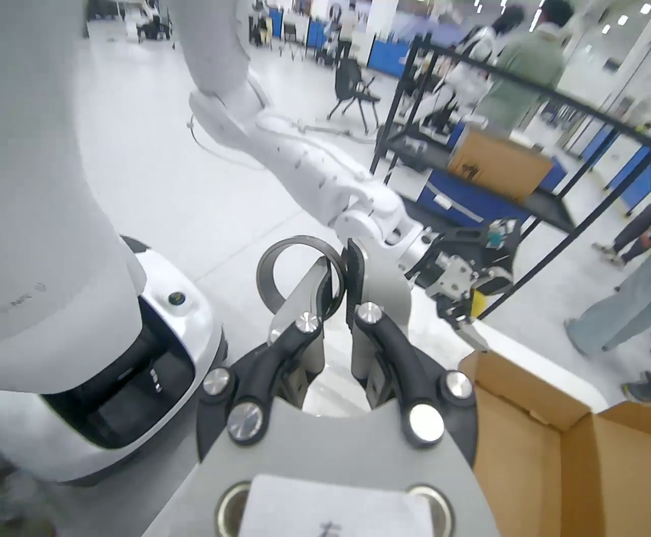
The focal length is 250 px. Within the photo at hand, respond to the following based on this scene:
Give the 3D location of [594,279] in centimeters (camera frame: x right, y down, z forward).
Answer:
(241.2, 22.5, 219.5)

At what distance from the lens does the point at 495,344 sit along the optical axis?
510 mm

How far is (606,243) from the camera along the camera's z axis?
286.7 centimetres

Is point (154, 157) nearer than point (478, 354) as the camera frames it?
No

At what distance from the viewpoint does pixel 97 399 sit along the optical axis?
0.573 metres

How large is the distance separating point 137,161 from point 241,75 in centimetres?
211.7

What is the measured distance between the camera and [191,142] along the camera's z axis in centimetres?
220.8

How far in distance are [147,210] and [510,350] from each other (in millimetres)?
1956

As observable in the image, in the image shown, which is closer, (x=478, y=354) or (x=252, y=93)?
(x=252, y=93)

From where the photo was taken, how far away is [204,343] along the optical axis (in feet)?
2.337

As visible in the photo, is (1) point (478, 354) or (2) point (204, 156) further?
(2) point (204, 156)

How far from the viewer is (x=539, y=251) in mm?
2325

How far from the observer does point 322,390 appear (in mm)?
367

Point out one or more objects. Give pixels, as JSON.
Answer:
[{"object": "dark metal ring", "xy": [300, 275]}]

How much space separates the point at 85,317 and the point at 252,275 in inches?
44.10

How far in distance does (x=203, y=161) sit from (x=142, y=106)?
4.257 ft

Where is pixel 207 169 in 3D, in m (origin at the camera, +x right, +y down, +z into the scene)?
(-1.071, -0.725, 1.980)

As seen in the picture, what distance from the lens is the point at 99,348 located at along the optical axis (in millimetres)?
300
